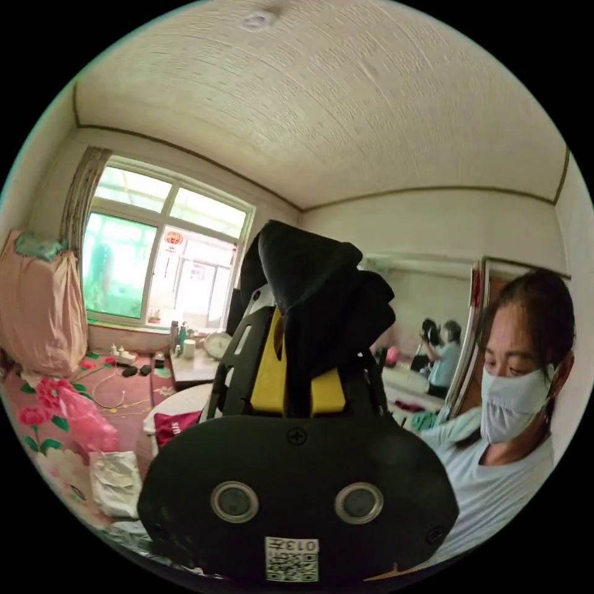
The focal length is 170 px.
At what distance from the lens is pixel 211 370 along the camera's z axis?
1.361 m
